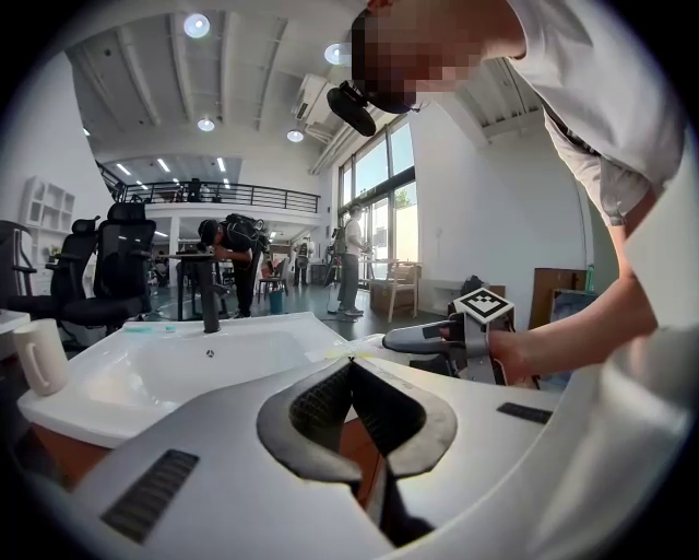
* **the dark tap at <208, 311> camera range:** 0.34 metres.
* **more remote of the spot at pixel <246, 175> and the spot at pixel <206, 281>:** The spot at pixel <246, 175>.
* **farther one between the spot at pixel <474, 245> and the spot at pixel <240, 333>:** The spot at pixel <474, 245>.
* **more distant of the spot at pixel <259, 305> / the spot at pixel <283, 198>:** The spot at pixel <283, 198>.
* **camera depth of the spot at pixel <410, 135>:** 2.90 metres.
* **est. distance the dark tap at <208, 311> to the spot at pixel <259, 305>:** 2.35 metres.
